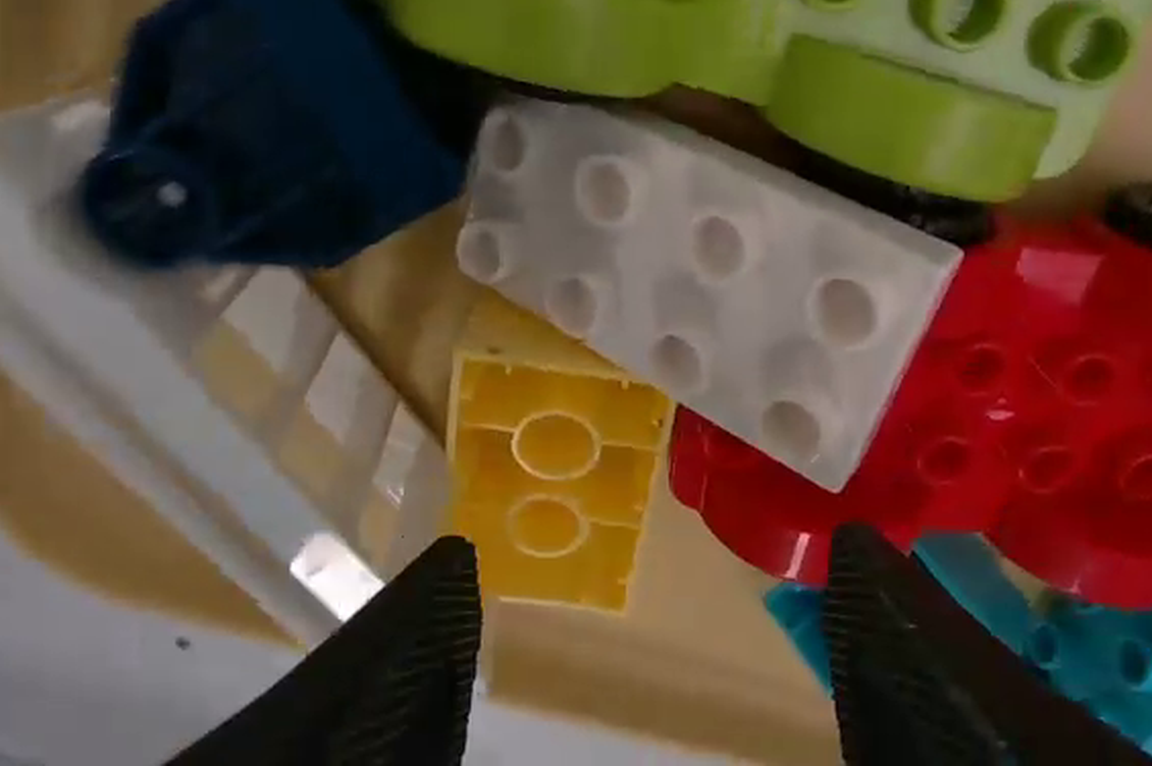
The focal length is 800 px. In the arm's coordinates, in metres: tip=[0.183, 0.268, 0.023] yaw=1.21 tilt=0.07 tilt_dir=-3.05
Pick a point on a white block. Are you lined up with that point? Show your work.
White block: at (694, 267)
Going straight down, the gripper lands at: (658, 445)
Error right in the image ≈ 0.005 m
Error up in the image ≈ 0.032 m
Image right, in the arm's axes = (cos(yaw), sin(yaw)) = (cos(1.21), sin(1.21)) = (0.353, 0.936)
Image up, in the arm's axes = (-sin(yaw), cos(yaw)) = (-0.936, 0.353)
Move = error right × image right + error up × image up = 0.005 × (0.353, 0.936) + 0.032 × (-0.936, 0.353) = (-0.028, 0.016) m
Goal = tip + move = (0.183, 0.268) + (-0.028, 0.016) = (0.155, 0.284) m
Distance to move = √((-0.028)² + 0.016²) = 0.032 m
Lined up (within 0.02 m)? 0.032 ≥ 0.02, so no
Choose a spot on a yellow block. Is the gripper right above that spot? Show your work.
Yellow block: at (553, 483)
Going straight down, the gripper lands at: (658, 445)
Error right in the image ≈ -0.016 m
Error up in the image ≈ -0.008 m
Image right, in the arm's axes = (cos(yaw), sin(yaw)) = (cos(1.21), sin(1.21)) = (0.353, 0.936)
Image up, in the arm's axes = (-sin(yaw), cos(yaw)) = (-0.936, 0.353)
Move = error right × image right + error up × image up = -0.016 × (0.353, 0.936) + (-0.008) × (-0.936, 0.353) = (0.002, -0.018) m
Goal = tip + move = (0.183, 0.268) + (0.002, -0.018) = (0.185, 0.250) m
Distance to move = √(0.002² + (-0.018)²) = 0.018 m
Lined up (within 0.02 m)? 0.018 < 0.02, so yes
